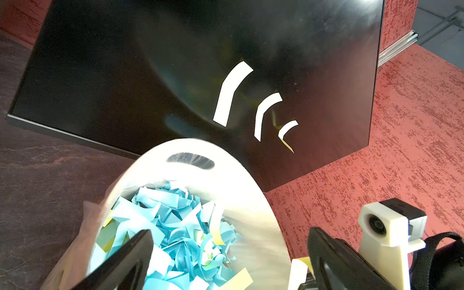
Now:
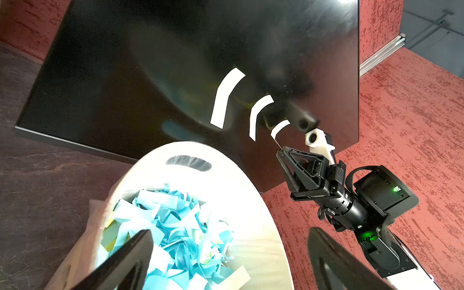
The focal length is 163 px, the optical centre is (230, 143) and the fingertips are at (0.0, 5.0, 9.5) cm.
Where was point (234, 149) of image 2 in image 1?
[238, 148]
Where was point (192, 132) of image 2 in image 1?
[195, 128]
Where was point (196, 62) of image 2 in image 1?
[201, 54]
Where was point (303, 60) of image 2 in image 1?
[317, 56]
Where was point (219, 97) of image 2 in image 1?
[224, 93]
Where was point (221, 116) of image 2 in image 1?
[225, 113]
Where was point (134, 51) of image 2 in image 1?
[136, 38]
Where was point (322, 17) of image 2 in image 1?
[342, 8]
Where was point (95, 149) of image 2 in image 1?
[95, 143]
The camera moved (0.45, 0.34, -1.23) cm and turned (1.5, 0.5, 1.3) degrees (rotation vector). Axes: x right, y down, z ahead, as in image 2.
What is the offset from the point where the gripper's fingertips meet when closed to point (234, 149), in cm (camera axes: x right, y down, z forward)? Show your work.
In image 1: (238, 148)
Lens distortion: small
Corrected for the turn = (238, 148) rotated by (-1.5, -0.5, -1.3) degrees = (237, 152)
Disparity in x = 237 − 234 = 3 px, too small to triangulate
Depth by eye ≈ 32.6 cm
Right of the camera = (x − centre x) × depth / focal length = (234 − 230) × 32.6 / 163 = 0.8 cm
Down from the camera = (y − centre y) × depth / focal length = (149 − 143) × 32.6 / 163 = 1.2 cm
From the fingertips = (right, down, depth) − fingertips = (0.8, 1.2, 32.6) − (0.0, 5.0, 9.5) = (0.8, -3.8, 23.1) cm
Between the fingers? no
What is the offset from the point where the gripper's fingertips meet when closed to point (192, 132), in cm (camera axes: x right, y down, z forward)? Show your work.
In image 1: (195, 128)
Lens distortion: small
Corrected for the turn = (195, 128) rotated by (-1.5, -0.5, -1.3) degrees = (193, 133)
Disparity in x = 193 − 192 = 1 px, too small to triangulate
Depth by eye ≈ 25.6 cm
Right of the camera = (x − centre x) × depth / focal length = (192 − 230) × 25.6 / 163 = -6.0 cm
Down from the camera = (y − centre y) × depth / focal length = (132 − 143) × 25.6 / 163 = -1.7 cm
From the fingertips = (right, down, depth) − fingertips = (-6.0, -1.7, 25.6) − (0.0, 5.0, 9.5) = (-6.0, -6.7, 16.1) cm
Between the fingers? no
